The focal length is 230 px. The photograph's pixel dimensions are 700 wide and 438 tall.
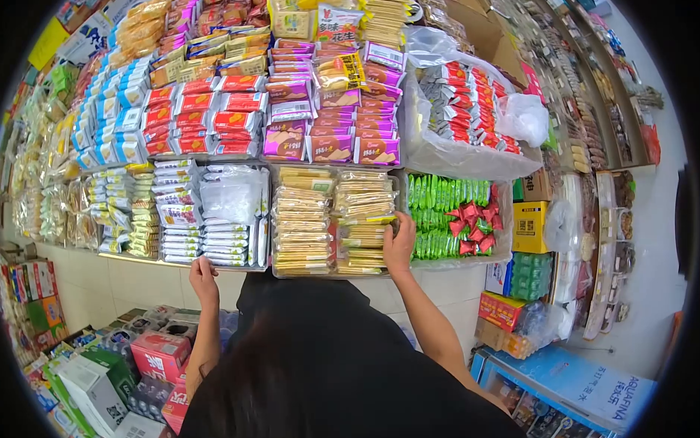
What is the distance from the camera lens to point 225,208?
0.439 meters

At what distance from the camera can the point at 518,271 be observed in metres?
1.299

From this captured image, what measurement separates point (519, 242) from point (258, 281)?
1.631 meters

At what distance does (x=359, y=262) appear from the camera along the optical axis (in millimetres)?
531

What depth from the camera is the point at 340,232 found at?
1.913ft

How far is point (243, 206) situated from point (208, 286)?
192mm

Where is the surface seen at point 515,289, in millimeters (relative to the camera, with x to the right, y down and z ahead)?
(1201, 498, 1289)

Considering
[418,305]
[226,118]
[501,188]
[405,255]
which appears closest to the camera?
[226,118]

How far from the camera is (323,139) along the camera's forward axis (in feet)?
1.321

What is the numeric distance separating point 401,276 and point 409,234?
0.096m

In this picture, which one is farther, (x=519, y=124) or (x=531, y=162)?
(x=531, y=162)

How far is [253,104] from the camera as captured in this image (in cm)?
34.2

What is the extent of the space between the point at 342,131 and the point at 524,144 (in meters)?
0.585

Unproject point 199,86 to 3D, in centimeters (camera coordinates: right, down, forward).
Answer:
(-28.1, -25.3, 31.3)

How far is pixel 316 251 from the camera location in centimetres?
46.0

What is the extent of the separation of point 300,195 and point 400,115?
0.950 ft

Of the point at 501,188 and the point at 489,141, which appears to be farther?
the point at 501,188

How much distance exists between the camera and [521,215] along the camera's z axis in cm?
126.2

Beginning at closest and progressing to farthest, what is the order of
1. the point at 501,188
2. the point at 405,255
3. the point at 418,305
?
1. the point at 418,305
2. the point at 405,255
3. the point at 501,188

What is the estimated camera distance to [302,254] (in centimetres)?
45.0

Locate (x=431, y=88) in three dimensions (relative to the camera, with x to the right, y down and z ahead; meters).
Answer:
(0.240, -0.381, 0.563)

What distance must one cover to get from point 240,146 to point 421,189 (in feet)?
1.450

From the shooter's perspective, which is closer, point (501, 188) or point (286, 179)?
point (286, 179)
